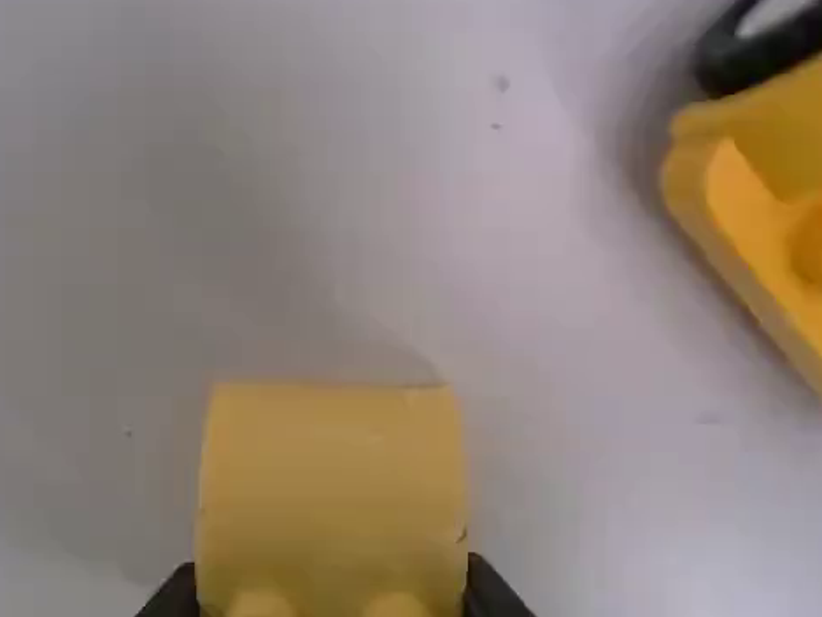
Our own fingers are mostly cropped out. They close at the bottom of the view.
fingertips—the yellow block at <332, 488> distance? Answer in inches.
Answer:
Looks like 1.1 inches.
